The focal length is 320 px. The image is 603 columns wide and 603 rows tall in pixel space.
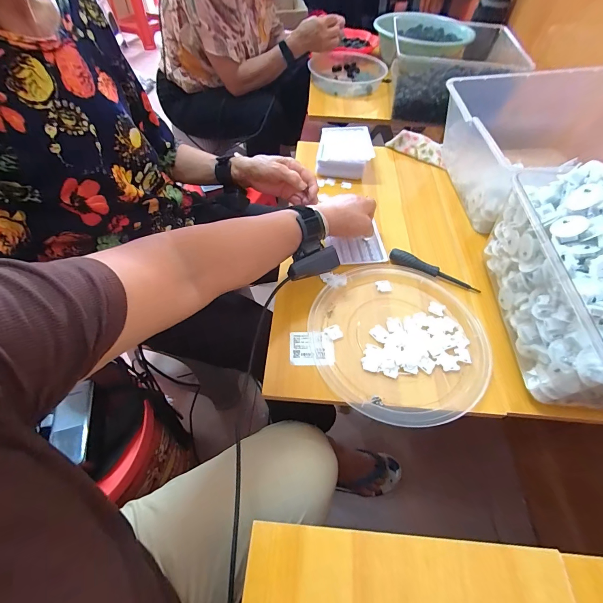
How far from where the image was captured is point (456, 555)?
30.1 cm

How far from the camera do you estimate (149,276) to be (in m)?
0.273

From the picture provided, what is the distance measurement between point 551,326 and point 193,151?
62.4cm

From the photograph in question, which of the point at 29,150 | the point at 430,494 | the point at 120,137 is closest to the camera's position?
the point at 29,150

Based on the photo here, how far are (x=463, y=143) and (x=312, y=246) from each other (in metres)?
0.480

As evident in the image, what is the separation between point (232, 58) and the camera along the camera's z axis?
902 mm

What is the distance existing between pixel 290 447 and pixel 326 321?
0.175 metres

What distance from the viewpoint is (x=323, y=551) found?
30.3 cm

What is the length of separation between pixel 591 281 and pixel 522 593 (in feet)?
1.005

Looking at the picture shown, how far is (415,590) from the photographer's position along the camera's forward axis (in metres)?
0.287

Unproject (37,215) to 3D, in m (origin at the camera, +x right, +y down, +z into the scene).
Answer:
(-0.329, -0.107, 0.394)

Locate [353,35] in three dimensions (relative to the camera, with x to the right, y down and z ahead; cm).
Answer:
(18.2, -92.4, 109.8)

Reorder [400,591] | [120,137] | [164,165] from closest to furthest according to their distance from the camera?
[400,591] → [120,137] → [164,165]

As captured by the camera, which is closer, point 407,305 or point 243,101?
point 407,305

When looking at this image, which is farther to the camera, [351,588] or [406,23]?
[406,23]

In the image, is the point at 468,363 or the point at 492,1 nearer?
the point at 468,363

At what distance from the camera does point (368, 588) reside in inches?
11.32

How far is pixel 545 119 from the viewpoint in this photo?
0.647 metres

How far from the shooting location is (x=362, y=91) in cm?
90.5

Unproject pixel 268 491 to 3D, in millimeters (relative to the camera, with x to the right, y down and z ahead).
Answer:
(-40, 225, 374)

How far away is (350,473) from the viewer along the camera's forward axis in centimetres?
75.2

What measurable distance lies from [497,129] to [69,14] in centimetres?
77.5

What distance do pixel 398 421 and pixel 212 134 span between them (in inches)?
46.29
